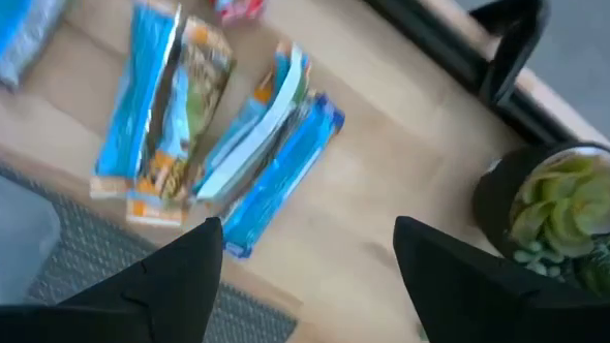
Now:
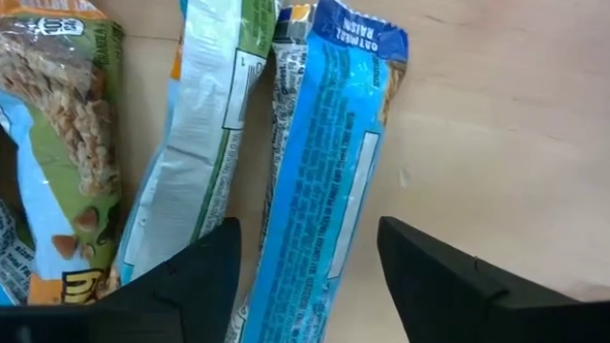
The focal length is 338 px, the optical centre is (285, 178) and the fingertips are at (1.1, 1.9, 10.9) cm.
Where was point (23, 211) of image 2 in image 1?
[161, 123]
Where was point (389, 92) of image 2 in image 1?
[331, 135]
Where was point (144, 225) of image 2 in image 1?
[226, 154]
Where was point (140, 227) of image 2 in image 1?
[222, 152]
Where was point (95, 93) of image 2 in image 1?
[220, 86]
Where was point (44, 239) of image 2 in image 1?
[177, 137]
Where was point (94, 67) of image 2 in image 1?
[224, 76]
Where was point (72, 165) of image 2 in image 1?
[202, 114]
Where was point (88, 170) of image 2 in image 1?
[205, 118]
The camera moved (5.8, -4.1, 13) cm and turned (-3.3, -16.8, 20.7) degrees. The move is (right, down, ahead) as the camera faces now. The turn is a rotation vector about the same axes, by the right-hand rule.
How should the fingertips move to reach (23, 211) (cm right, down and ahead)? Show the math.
Same point in image 1: (161, 123)
Lens distortion: small
Corrected for the turn = (161, 123) rotated by (3.3, 16.8, -20.7) degrees = (249, 135)
Disparity in x = 249 − 23 = 226 px
Pixels from centre = 249 − 285 = -36 px
Depth = (focal length × move right − pixels from centre × move ahead) ÷ disparity = (338 × 5.8 − (-36) × 13) ÷ 226 = (1960.4 − (-468)) ÷ 226 = 2428.4 ÷ 226 = 10.7 cm
Right of the camera = (x − centre x) × depth ÷ focal length = (23 − 285) × 10.7 ÷ 338 = -8.3 cm
Down from the camera = (y − centre y) × depth ÷ focal length = (211 − 178) × 10.7 ÷ 338 = 1.0 cm
From the fingertips = (right, down, depth) − fingertips = (-8.3, 1.0, 10.7) − (1.1, 1.9, 10.9) = (-9.4, -0.9, -0.2) cm
Between the fingers? no
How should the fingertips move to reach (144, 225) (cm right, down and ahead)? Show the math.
Same point in image 1: (226, 154)
Lens distortion: small
Corrected for the turn = (226, 154) rotated by (3.3, 16.8, -20.7) degrees = (316, 140)
Disparity in x = 316 − 144 = 172 px
Pixels from centre = 316 − 285 = 31 px
Depth = (focal length × move right − pixels from centre × move ahead) ÷ disparity = (338 × 5.8 − 31 × 13) ÷ 172 = (1960.4 − 403) ÷ 172 = 1557.4 ÷ 172 = 9.1 cm
Right of the camera = (x − centre x) × depth ÷ focal length = (144 − 285) × 9.1 ÷ 338 = -3.8 cm
Down from the camera = (y − centre y) × depth ÷ focal length = (225 − 178) × 9.1 ÷ 338 = 1.3 cm
From the fingertips = (right, down, depth) − fingertips = (-3.8, 1.3, 9.1) − (1.1, 1.9, 10.9) = (-4.9, -0.6, -1.8) cm
Between the fingers? maybe
